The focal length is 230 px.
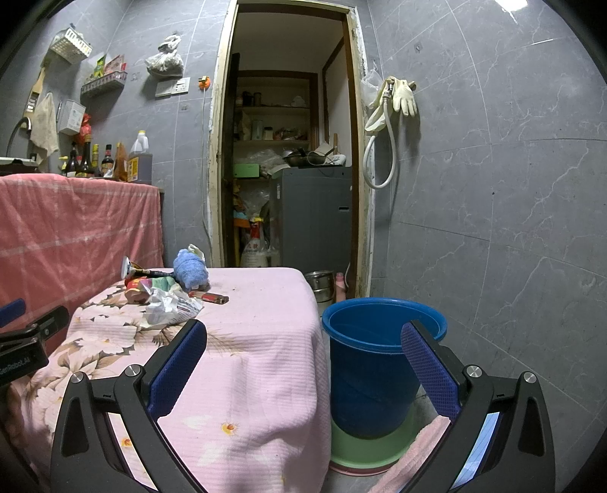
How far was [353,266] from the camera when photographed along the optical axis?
122.8cm

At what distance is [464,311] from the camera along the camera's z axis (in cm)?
62.7

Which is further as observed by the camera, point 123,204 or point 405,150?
point 405,150

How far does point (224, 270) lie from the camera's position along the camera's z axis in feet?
1.843

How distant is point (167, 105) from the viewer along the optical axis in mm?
777

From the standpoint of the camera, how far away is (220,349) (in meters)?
0.261

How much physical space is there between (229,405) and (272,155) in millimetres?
2186

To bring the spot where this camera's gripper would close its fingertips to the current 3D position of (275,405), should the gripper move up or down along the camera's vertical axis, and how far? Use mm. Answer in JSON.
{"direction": "down", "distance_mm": 126}

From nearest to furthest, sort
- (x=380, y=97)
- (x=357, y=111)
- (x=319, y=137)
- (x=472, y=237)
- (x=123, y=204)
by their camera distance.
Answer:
1. (x=123, y=204)
2. (x=472, y=237)
3. (x=380, y=97)
4. (x=357, y=111)
5. (x=319, y=137)

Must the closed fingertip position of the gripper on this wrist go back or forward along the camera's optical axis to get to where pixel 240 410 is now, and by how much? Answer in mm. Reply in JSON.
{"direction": "forward", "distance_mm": 54}

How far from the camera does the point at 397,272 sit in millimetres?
1052

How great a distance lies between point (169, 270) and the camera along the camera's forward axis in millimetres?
553

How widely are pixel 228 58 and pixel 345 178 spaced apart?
1.019 meters

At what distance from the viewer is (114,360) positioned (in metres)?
0.197

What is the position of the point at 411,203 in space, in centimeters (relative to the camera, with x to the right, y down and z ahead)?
(47.7, -21.5, 91.5)

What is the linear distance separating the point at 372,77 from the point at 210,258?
1.185m

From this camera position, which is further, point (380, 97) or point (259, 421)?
point (380, 97)

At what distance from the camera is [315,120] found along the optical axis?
2074 millimetres

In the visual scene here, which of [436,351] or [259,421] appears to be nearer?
[436,351]

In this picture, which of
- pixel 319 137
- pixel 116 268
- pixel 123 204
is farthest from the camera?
pixel 319 137

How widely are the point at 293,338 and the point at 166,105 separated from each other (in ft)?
3.632

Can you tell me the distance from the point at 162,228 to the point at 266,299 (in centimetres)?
76.9

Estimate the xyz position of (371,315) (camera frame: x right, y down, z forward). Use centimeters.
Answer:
(18.1, 16.1, 56.9)

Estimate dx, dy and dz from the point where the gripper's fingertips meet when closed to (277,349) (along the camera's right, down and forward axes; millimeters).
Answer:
(-30, 81, 138)

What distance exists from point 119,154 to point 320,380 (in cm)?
101.5

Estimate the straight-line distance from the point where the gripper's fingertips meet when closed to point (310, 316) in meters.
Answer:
0.210

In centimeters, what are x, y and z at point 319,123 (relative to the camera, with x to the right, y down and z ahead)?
(17.9, -128.1, 206.3)
